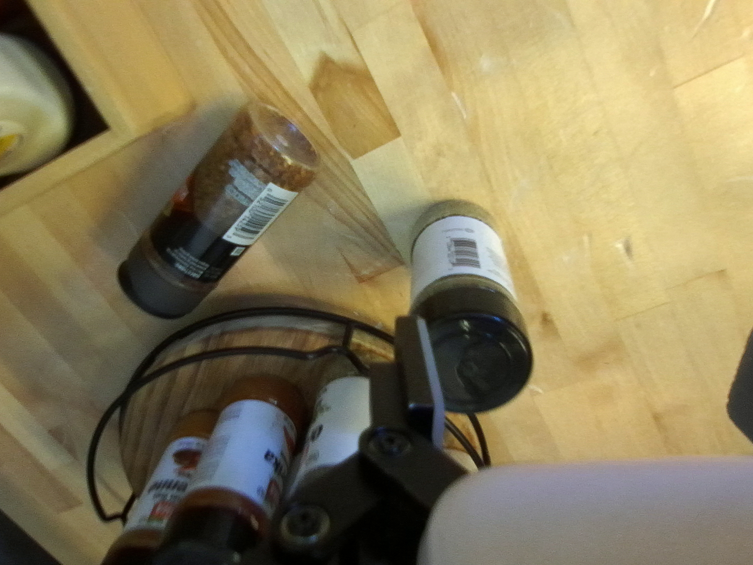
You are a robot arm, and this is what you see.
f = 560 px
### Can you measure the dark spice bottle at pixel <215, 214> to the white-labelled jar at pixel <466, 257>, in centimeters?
11.1 cm

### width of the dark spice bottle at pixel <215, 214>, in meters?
0.040 m

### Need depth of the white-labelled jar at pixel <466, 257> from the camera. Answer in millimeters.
221 mm

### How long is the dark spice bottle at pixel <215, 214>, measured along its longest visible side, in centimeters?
11.6 cm

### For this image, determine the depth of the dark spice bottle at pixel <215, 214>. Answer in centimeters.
24.9 cm

